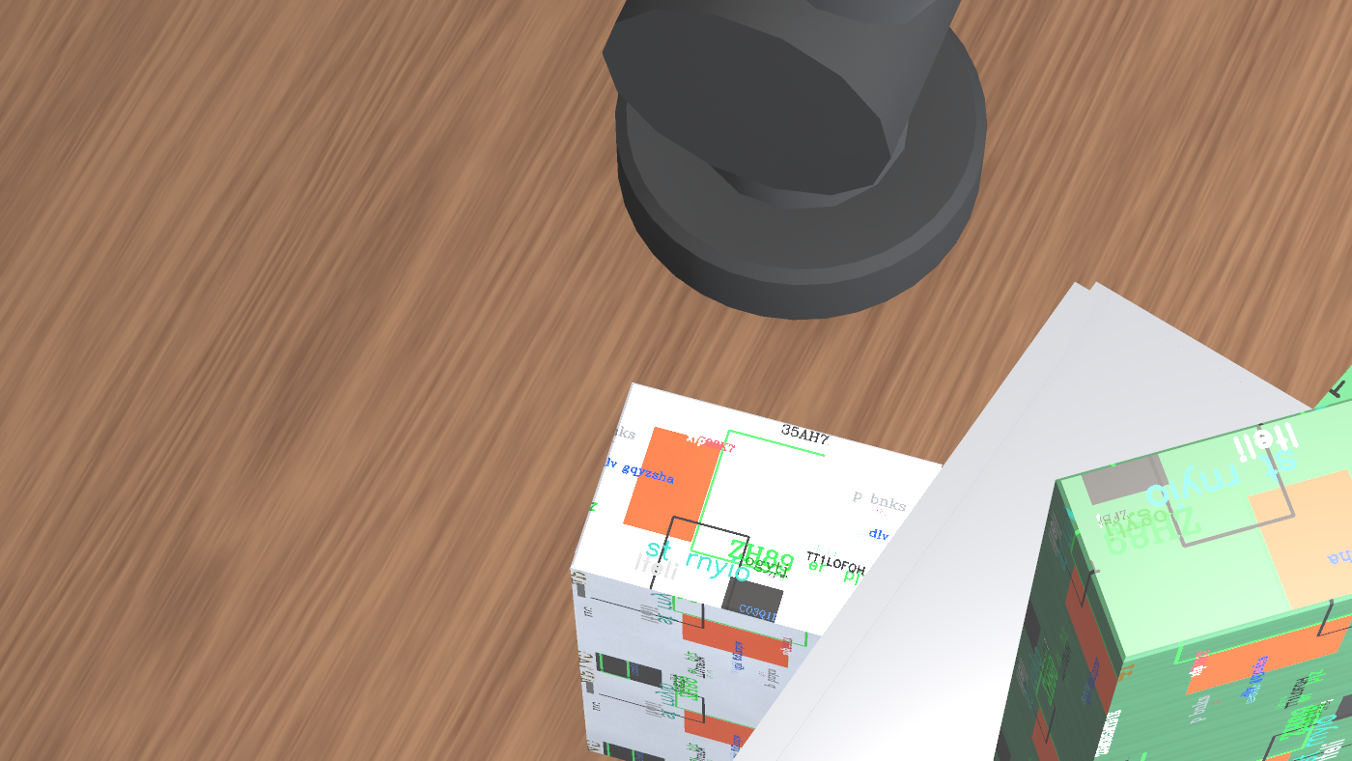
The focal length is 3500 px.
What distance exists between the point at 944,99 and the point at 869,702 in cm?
38.4

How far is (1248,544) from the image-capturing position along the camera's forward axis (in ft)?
2.30

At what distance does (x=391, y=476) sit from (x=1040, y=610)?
0.48 metres

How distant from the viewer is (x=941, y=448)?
47.42 inches

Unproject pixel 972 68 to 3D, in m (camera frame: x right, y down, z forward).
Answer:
(0.104, -0.110, 1.231)

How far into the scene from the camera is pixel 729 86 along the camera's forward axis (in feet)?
3.64

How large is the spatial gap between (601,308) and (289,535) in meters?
0.14

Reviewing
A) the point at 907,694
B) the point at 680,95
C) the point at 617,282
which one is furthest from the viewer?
the point at 617,282

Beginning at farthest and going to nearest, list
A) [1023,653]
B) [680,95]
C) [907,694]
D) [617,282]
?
1. [617,282]
2. [680,95]
3. [907,694]
4. [1023,653]

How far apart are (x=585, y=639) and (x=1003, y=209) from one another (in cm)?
26.9

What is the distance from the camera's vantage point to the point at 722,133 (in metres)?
1.14

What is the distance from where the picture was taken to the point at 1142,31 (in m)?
1.27

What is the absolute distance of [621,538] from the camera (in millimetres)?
1016

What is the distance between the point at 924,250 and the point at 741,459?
0.671 feet

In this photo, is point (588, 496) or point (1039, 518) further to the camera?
point (588, 496)

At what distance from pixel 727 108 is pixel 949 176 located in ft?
0.39

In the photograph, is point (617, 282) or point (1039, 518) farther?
point (617, 282)

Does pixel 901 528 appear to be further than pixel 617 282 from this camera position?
No

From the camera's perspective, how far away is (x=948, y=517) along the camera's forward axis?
90.7cm

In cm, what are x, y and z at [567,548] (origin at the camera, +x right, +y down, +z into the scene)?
(-3.7, 5.7, 119.0)

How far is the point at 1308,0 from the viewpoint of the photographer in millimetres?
1279

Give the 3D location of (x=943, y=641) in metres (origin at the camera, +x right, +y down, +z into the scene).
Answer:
(0.068, 0.067, 0.893)

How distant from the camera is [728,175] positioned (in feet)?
3.95
